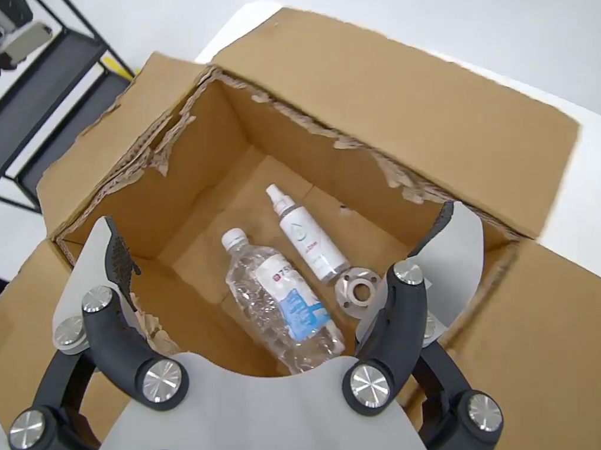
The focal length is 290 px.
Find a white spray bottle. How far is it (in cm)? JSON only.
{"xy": [303, 234], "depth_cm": 33.5}
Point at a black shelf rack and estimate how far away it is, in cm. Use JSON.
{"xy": [31, 81], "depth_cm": 122.5}
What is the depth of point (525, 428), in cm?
14.5
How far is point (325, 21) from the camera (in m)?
0.290
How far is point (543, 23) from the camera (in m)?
1.114
